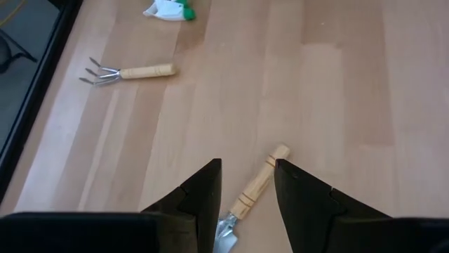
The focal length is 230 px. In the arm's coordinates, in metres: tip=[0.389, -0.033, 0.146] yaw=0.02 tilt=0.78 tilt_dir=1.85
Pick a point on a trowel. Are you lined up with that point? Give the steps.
Trowel: pixel (253, 197)
Going straight down, the gripper lands at: (271, 199)
Gap right in the image ≈ -0.019 m
Gap up in the image ≈ 0.003 m
Image right, in the arm's axes = (cos(yaw), sin(yaw)) = (cos(0.02), sin(0.02)) = (1.000, 0.020)
Image up, in the arm's axes = (-sin(yaw), cos(yaw)) = (-0.020, 1.000)
Move = gap right × image right + gap up × image up = -0.019 × (1.000, 0.020) + 0.003 × (-0.020, 1.000) = (-0.019, 0.003) m
Target = tip + move = (0.389, -0.033) + (-0.019, 0.003) = (0.370, -0.030) m
Length of the move = √((-0.019)² + 0.003²) = 0.019 m
Lined up (within 0.02 m)? 0.019 < 0.02, so yes
